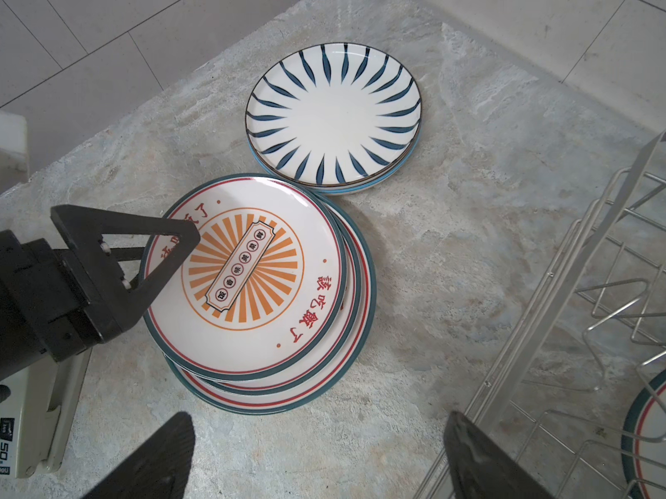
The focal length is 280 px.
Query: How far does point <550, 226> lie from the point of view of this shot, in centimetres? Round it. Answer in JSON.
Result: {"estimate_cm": 30}
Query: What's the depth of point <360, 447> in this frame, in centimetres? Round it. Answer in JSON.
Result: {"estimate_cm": 23}
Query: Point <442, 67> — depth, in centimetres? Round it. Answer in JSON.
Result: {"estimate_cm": 40}
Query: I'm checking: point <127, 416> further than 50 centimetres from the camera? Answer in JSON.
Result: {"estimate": false}
